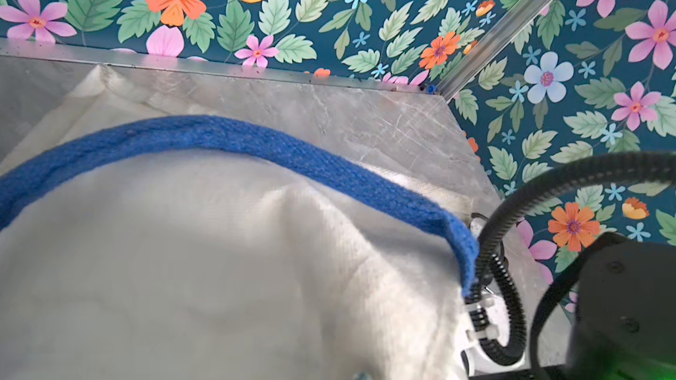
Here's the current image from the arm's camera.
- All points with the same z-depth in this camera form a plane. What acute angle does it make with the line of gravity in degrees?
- 43 deg
